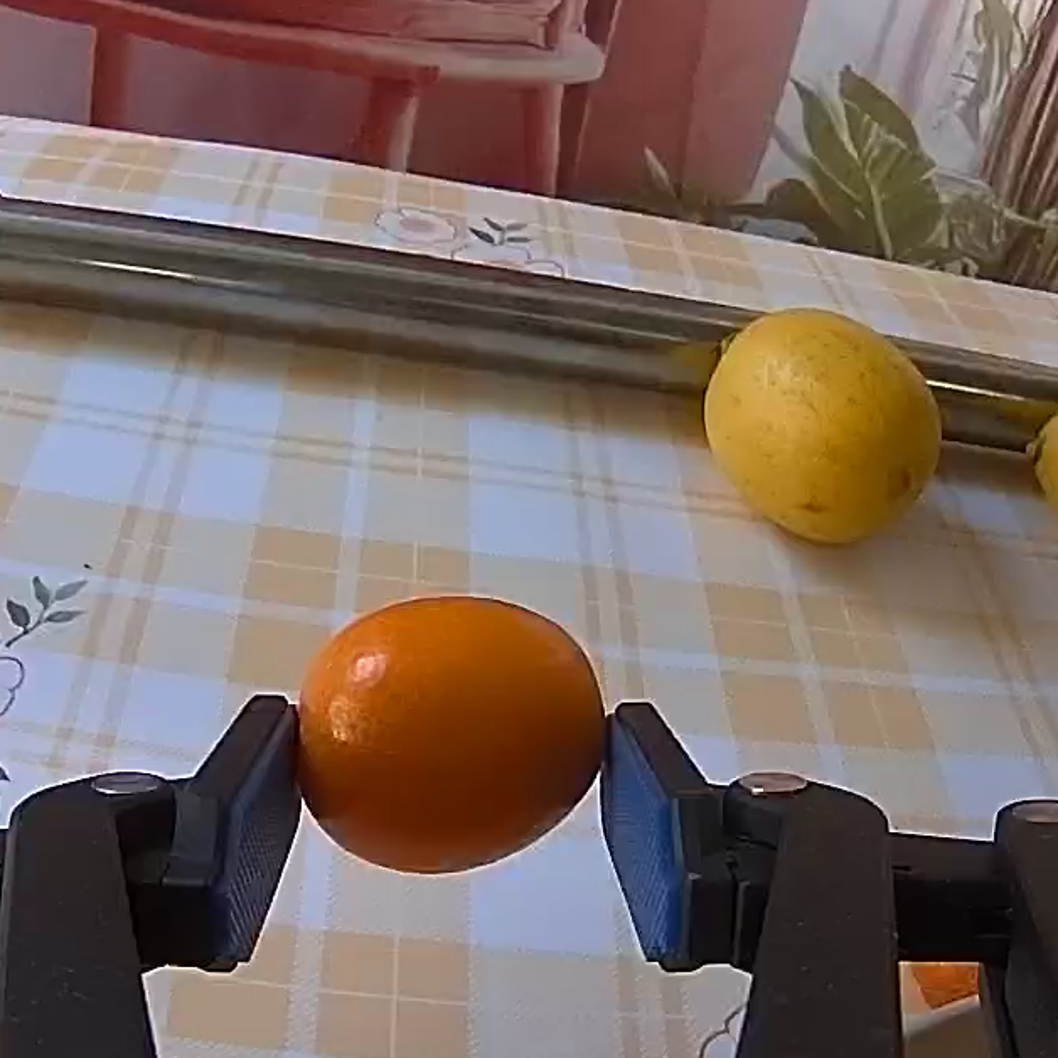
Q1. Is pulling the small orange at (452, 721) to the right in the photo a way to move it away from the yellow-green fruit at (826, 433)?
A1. No

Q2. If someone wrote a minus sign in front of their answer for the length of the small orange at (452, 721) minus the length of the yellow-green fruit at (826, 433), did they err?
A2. No

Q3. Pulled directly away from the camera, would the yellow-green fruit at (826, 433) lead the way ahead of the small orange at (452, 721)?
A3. Yes

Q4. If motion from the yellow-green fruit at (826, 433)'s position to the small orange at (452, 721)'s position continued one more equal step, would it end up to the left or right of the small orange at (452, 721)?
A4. Left

